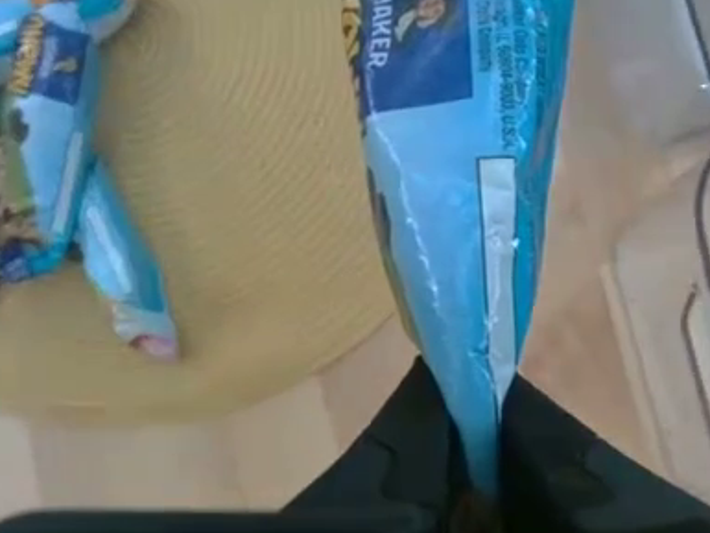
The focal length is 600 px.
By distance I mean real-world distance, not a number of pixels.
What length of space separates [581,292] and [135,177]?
22.0cm

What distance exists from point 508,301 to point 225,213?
23.3 centimetres

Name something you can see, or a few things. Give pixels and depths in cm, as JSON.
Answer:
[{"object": "light blue Quaker bar", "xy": [454, 118], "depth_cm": 8.0}]

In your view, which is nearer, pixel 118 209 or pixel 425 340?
pixel 425 340

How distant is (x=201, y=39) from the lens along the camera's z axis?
0.298 meters

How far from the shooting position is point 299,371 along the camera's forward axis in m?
0.283

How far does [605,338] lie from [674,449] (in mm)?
61

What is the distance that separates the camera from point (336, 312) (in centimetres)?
28.4

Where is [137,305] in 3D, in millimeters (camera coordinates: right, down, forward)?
(-92, 17, 262)

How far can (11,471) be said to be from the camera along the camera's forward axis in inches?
11.44

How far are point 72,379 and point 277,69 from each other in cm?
17.6

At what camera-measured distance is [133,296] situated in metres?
0.262

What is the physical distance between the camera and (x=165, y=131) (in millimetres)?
296

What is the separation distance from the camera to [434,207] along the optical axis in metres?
0.078

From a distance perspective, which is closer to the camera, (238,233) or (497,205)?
(497,205)

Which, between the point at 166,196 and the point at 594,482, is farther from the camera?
the point at 166,196

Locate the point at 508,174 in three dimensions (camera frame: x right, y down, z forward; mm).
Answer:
(20, -12, 77)

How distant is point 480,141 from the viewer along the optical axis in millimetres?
79
